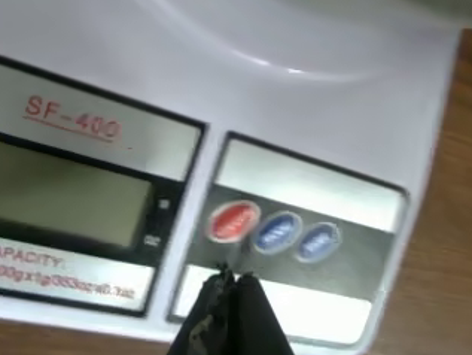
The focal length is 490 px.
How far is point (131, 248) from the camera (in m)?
0.130
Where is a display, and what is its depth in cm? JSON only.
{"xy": [40, 196], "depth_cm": 12.0}
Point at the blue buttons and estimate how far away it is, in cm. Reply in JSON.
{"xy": [277, 233], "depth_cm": 14.4}
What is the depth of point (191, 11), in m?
0.118
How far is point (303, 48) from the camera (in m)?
0.126
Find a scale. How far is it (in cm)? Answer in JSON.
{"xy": [362, 130], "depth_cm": 15.1}
